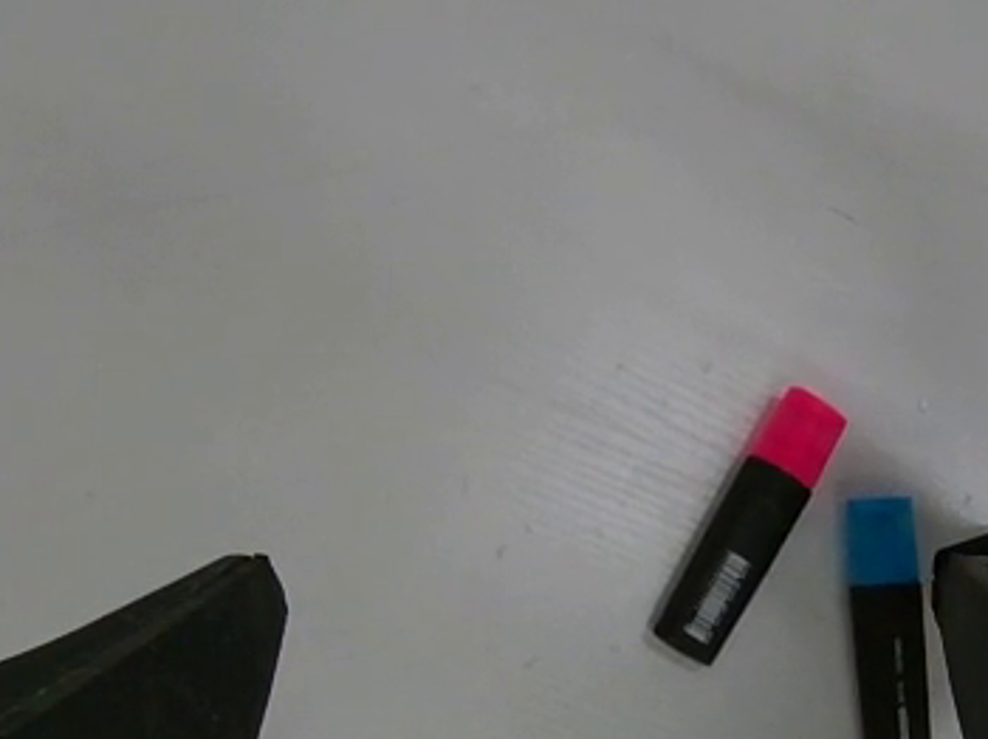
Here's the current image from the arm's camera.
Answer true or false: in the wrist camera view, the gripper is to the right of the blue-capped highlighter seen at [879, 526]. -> false
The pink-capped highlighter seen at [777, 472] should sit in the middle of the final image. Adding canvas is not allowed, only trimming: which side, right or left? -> left
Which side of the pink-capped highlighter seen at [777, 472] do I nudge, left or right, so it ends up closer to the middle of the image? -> right
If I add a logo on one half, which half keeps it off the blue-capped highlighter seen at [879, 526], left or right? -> left
